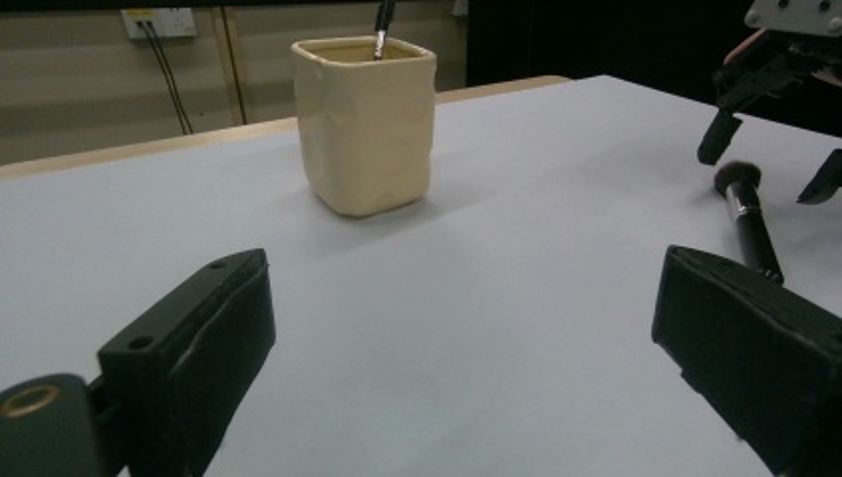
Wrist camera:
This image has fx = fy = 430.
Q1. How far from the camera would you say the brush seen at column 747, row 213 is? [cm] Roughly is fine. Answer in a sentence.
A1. The estimated depth of the brush seen at column 747, row 213 from the camera is 32 centimeters.

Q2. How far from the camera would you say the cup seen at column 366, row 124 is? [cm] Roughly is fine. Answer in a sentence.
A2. The estimated depth of the cup seen at column 366, row 124 from the camera is 27 centimeters.

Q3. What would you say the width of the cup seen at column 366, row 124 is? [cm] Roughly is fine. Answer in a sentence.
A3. The width of the cup seen at column 366, row 124 is 9 centimeters.

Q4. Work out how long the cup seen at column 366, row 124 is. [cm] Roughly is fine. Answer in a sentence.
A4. In real life, the cup seen at column 366, row 124 is about 14 centimeters long.

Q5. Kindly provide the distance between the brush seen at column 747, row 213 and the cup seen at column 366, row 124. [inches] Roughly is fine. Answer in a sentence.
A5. A straight line from the brush seen at column 747, row 213 to the cup seen at column 366, row 124 would be 11 inches long.

